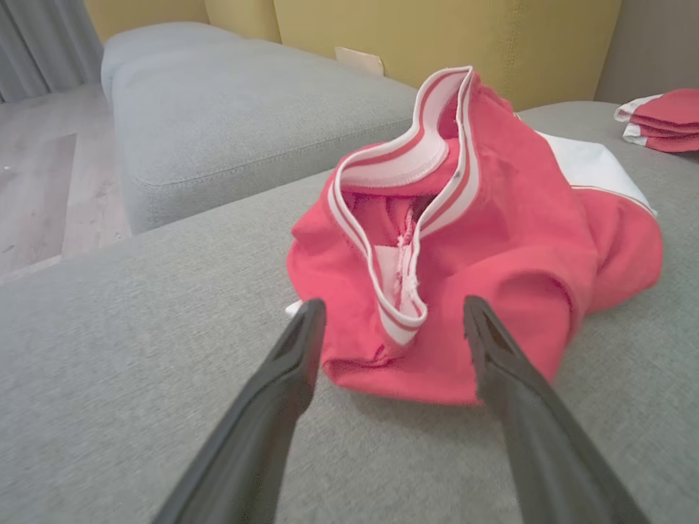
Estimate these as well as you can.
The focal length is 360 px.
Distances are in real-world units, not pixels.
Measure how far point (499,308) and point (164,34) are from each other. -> 2146 millimeters.
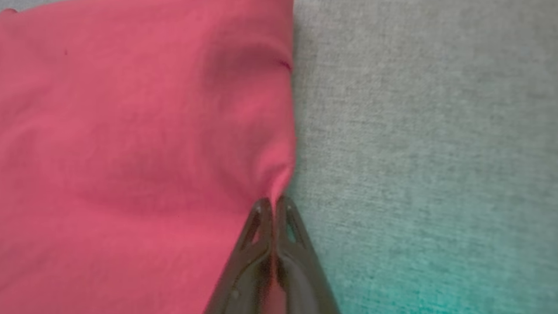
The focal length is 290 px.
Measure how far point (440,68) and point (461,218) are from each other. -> 53 millimeters.
